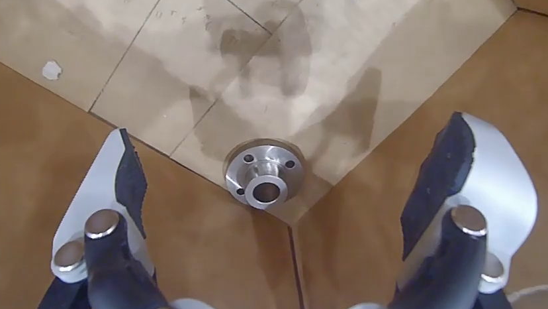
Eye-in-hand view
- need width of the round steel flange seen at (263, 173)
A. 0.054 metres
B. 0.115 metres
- A.
